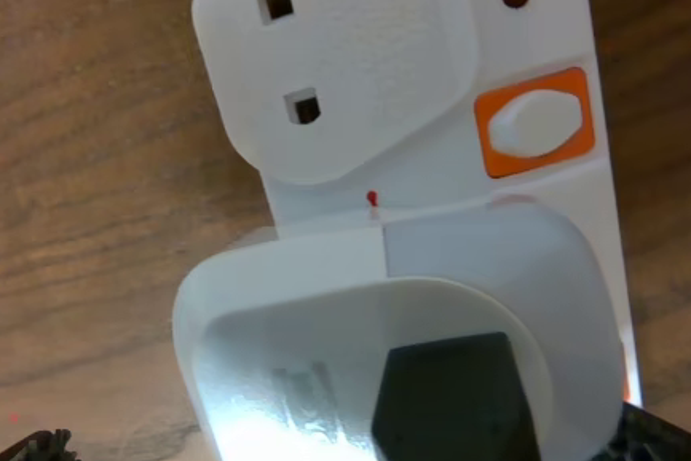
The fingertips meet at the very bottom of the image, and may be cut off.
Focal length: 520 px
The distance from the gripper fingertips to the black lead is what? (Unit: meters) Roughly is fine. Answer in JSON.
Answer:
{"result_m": 0.05}
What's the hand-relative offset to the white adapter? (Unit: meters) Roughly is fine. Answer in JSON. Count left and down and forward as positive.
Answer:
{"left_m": 0.00, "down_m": -0.03, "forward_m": -0.01}
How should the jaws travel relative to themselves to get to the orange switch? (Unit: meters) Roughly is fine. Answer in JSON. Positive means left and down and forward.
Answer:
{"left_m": -0.04, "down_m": -0.06, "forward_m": 0.02}
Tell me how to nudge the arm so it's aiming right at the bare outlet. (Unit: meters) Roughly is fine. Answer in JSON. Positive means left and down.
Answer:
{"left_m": 0.00, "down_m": -0.06}
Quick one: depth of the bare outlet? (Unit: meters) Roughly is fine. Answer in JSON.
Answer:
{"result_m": 0.09}
